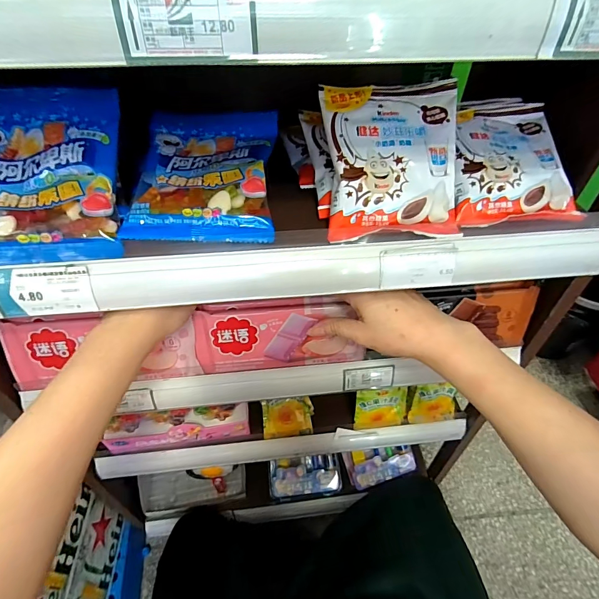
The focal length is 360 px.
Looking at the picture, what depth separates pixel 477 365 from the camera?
28.5 cm

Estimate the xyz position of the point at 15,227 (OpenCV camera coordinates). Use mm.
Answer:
(-219, -55, 276)

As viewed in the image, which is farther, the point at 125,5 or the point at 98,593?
the point at 98,593

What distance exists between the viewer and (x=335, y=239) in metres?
0.298

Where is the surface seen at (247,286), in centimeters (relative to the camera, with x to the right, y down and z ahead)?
(-4.4, -1.1, 30.3)

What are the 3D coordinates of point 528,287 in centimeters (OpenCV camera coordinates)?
(26.2, -1.4, 40.9)

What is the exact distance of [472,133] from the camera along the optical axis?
12.88 inches

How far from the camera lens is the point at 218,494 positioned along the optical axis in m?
0.722

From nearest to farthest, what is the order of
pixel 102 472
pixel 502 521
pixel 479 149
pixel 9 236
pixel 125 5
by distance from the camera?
pixel 125 5, pixel 9 236, pixel 479 149, pixel 102 472, pixel 502 521

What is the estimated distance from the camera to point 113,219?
11.71 inches

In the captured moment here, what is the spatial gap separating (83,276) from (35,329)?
14.6cm

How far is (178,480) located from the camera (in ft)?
2.428

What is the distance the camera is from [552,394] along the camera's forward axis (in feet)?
0.916

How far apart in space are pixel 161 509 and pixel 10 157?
0.668 m

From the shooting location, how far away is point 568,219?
12.20 inches

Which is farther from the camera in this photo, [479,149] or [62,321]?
[62,321]

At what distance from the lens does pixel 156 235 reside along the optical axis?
0.944ft

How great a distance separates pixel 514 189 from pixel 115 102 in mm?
345

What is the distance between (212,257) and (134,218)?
6.9 cm

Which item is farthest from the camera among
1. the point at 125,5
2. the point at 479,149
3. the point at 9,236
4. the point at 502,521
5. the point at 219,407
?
the point at 502,521

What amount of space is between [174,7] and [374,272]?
0.704ft

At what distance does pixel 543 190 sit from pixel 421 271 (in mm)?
131

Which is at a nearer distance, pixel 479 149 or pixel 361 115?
pixel 361 115
